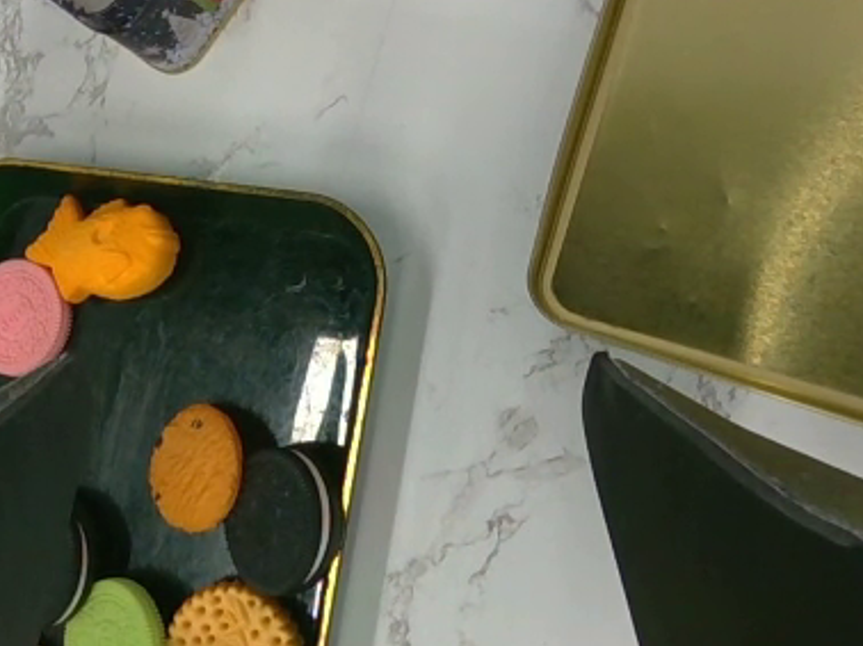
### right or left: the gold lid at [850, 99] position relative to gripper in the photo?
right

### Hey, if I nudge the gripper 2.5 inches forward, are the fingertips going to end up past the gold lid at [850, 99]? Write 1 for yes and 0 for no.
0

